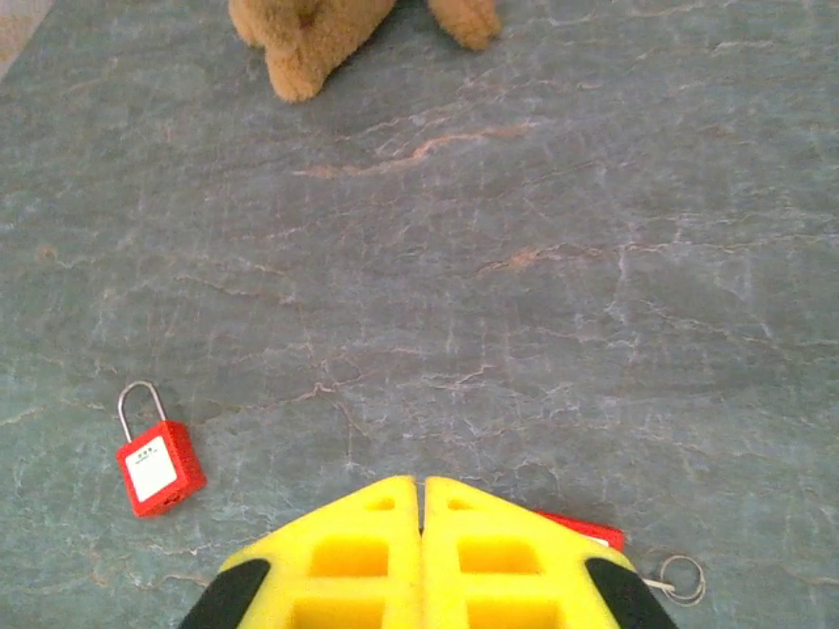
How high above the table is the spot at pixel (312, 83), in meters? 0.016 meters
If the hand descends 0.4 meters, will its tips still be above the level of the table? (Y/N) N
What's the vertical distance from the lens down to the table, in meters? 0.304 meters
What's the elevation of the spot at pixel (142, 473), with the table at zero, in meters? 0.020 meters
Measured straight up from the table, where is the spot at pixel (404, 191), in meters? 0.000 meters
